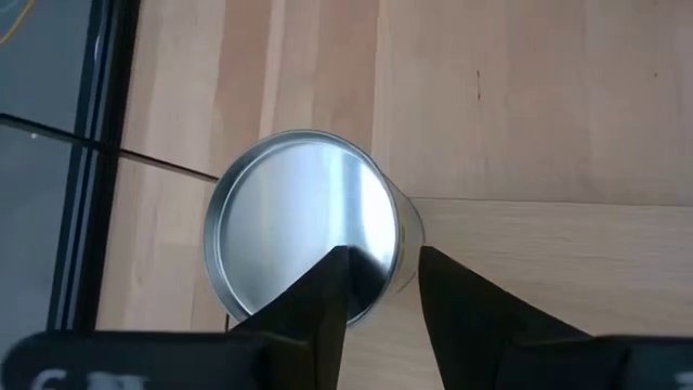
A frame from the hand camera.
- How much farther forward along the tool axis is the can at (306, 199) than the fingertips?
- 1.4 centimeters.
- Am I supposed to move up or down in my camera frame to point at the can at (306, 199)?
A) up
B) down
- A)
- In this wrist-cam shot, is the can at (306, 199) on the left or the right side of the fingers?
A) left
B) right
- A)
